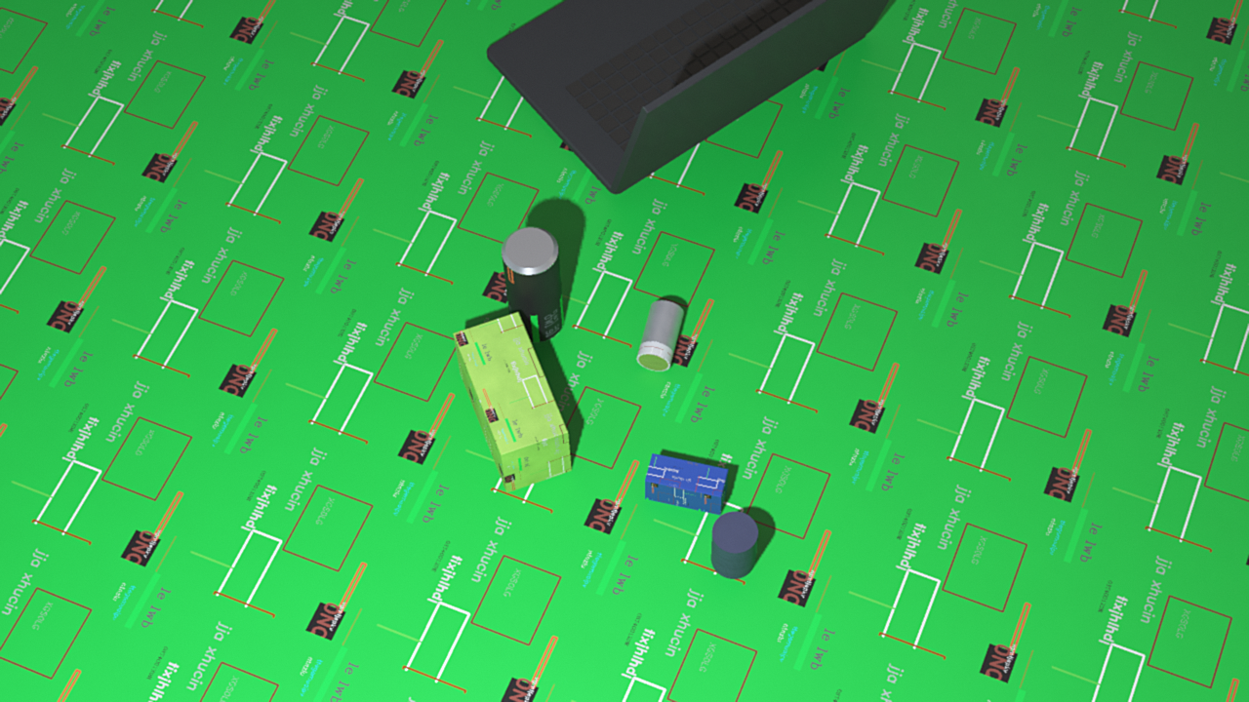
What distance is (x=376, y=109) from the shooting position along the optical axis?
2241mm

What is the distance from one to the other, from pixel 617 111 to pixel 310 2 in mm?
368

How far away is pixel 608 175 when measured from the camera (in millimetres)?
2180

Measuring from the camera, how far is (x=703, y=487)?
1971 mm

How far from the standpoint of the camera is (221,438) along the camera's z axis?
2.051 metres

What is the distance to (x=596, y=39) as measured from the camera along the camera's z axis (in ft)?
7.436

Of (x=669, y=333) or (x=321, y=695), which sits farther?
(x=669, y=333)

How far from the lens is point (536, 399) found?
6.479ft

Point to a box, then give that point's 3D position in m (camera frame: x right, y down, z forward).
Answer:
[686,484], at (0.057, 0.122, 1.973)

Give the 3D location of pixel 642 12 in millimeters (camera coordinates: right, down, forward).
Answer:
(19, -361, 2283)

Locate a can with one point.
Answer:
[534, 281]

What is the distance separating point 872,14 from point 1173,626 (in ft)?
2.286

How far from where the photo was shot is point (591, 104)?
7.293 ft

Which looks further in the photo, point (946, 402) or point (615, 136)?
point (615, 136)

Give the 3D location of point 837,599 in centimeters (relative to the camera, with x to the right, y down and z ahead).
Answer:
(19.4, 22.6, 195.6)

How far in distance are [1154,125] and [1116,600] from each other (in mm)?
538

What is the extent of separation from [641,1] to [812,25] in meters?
0.269

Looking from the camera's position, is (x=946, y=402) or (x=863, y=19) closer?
(x=946, y=402)

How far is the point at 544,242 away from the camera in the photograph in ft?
6.547
